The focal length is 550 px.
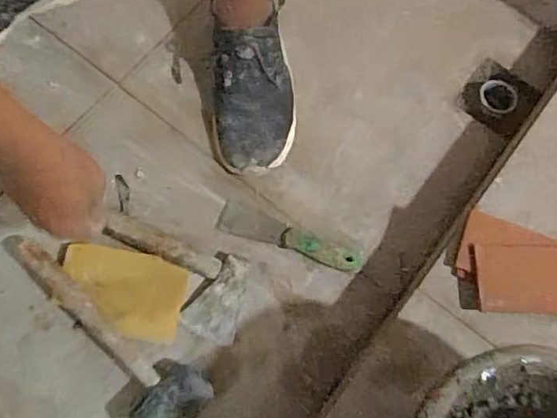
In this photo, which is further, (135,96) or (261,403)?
(135,96)

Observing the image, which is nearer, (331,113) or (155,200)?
(155,200)

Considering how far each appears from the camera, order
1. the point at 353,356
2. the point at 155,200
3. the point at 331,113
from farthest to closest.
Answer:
the point at 331,113 → the point at 155,200 → the point at 353,356

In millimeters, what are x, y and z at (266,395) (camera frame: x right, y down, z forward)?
(-14, 223, 663)

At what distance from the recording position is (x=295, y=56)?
2.775 feet

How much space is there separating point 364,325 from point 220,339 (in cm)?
17.5

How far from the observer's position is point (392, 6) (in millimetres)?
850

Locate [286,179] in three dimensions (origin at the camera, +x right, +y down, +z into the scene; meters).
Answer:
(0.011, -0.041, 0.766)

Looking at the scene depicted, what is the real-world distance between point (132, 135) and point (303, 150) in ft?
0.784

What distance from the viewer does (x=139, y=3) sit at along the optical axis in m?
0.824

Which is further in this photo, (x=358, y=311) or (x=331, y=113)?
(x=331, y=113)

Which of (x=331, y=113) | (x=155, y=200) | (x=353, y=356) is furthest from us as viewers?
(x=331, y=113)

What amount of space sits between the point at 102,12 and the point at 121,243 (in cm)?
35.9

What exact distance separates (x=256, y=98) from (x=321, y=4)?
9.57 inches

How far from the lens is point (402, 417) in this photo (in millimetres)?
603

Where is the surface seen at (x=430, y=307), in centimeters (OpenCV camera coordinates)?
(16.9, 11.0, 61.8)

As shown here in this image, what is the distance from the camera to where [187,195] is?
0.737 meters

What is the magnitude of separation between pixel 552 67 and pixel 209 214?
51.8 cm

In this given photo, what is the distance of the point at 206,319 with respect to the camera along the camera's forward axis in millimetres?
679

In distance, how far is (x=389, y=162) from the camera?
0.763 metres

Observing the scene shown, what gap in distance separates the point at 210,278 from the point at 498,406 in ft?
1.140

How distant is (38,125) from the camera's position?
1.444 ft

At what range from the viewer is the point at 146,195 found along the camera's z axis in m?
0.731
